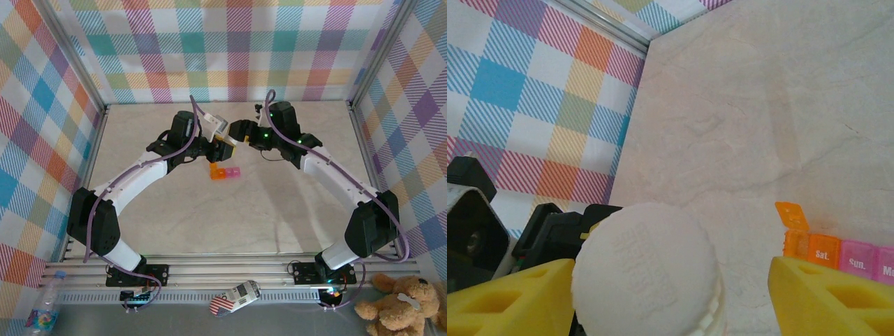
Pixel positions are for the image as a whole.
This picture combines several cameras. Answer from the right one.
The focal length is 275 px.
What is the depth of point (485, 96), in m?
0.583
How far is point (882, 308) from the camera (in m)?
0.061
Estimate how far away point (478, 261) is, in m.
0.102
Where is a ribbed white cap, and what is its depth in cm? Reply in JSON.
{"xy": [646, 268], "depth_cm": 7.3}
